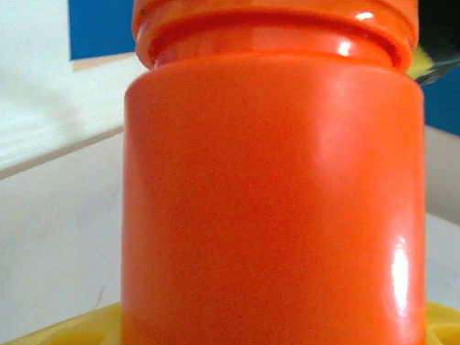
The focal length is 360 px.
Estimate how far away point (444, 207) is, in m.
0.650
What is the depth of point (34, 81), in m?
0.452
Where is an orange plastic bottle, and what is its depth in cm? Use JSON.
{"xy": [273, 262], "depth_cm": 4.9}
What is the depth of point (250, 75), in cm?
5.0
